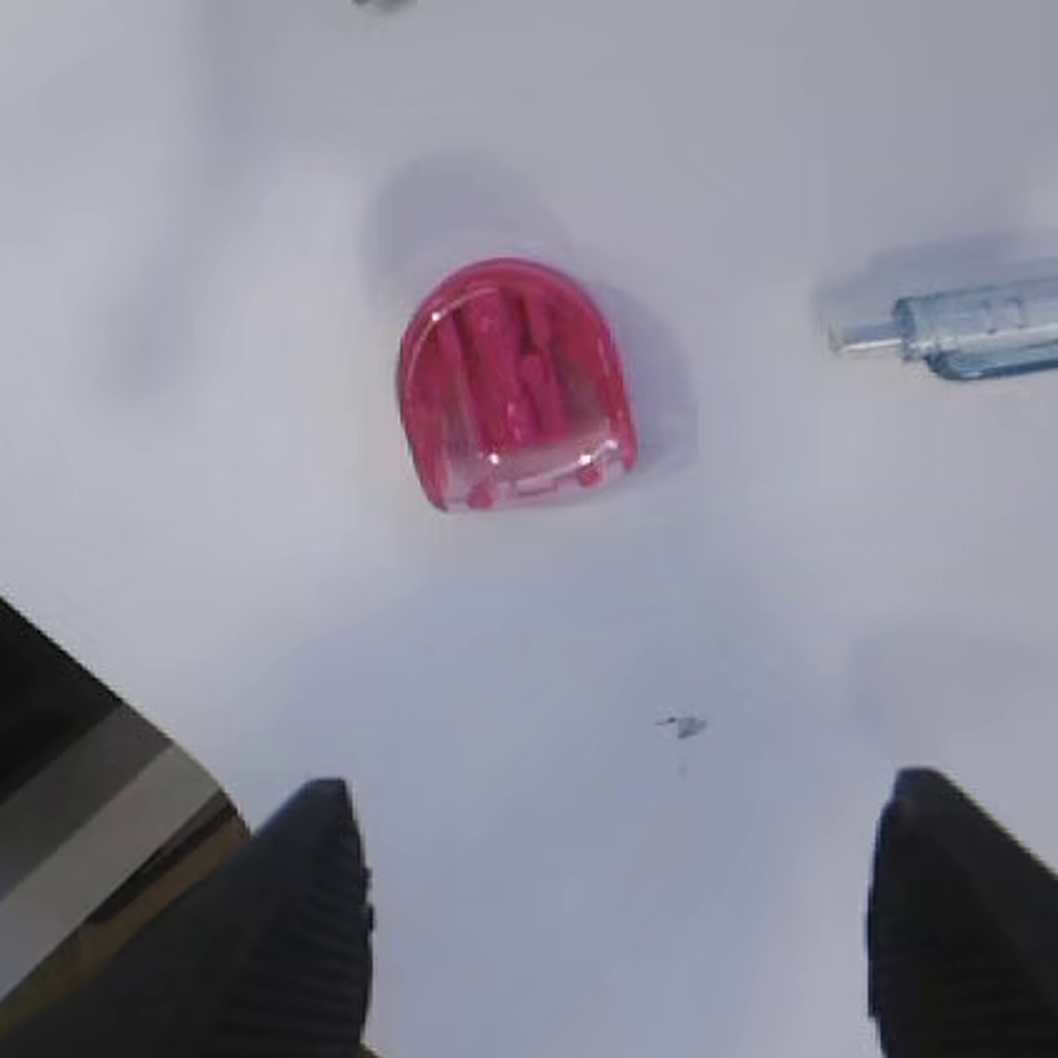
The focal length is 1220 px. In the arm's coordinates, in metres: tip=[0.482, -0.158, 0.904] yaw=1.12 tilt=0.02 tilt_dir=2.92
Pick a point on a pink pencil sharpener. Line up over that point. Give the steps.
Pink pencil sharpener: pixel (513, 401)
Going straight down, the gripper lands at: (601, 488)
Error right in the image: about -0.014 m
Error up in the image: about 0.015 m
Image right, in the arm's axes = (cos(yaw), sin(yaw)) = (cos(1.12), sin(1.12)) = (0.436, 0.900)
Image up, in the arm's axes = (-sin(yaw), cos(yaw)) = (-0.900, 0.436)
Move = error right * image right + error up * image up = -0.014 * (0.436, 0.900) + 0.015 * (-0.900, 0.436) = (-0.020, -0.006) m
Goal = tip + move = (0.482, -0.158) + (-0.020, -0.006) = (0.462, -0.164) m
Length of the move = sqrt((-0.020)^2 + (-0.006)^2) = 0.021 m
Lined up to begin with (within 0.02 m)? 0.021 >= 0.02, so no
